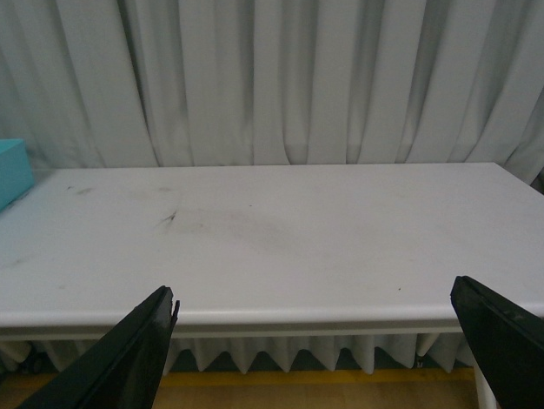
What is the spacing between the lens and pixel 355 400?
35.82 inches

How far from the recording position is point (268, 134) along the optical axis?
699 mm

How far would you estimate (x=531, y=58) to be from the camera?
635mm

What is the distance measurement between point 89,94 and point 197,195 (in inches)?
11.14

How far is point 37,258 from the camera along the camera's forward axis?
517 millimetres

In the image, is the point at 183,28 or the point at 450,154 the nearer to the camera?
the point at 183,28

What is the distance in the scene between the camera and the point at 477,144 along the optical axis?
0.735 m

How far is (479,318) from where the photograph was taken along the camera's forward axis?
0.285 ft

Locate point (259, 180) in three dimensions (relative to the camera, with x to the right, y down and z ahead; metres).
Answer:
(-0.027, -0.050, 0.730)

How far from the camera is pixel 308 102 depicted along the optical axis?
2.265 ft

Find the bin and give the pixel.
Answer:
(9, 176)

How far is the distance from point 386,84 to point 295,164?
0.242 m

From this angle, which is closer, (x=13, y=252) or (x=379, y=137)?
(x=13, y=252)

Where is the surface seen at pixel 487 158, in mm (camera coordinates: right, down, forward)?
(469, -100, 752)

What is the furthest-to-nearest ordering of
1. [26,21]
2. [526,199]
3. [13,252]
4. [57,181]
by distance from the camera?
[57,181], [526,199], [26,21], [13,252]

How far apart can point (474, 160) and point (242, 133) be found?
0.518 metres

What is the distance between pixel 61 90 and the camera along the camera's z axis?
66.1 centimetres

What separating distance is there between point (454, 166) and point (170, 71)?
2.131 feet
